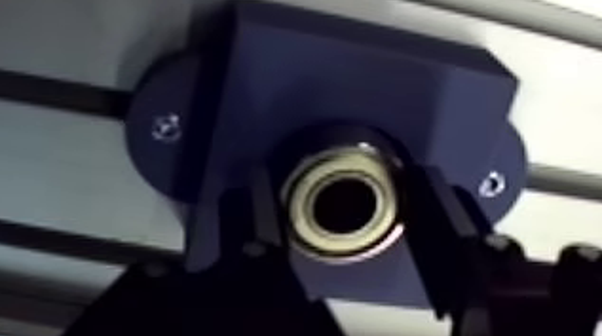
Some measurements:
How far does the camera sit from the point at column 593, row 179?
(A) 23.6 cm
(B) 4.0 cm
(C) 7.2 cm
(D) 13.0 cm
(A) 23.6 cm
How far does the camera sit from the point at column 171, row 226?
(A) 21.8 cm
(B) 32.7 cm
(A) 21.8 cm
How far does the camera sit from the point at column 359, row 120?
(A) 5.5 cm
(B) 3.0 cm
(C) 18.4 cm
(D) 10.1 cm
(C) 18.4 cm
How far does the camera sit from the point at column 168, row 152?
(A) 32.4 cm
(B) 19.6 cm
(B) 19.6 cm
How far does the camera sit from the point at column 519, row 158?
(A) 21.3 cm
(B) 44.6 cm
(A) 21.3 cm
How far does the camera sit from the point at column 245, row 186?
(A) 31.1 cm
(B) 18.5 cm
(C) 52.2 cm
(B) 18.5 cm
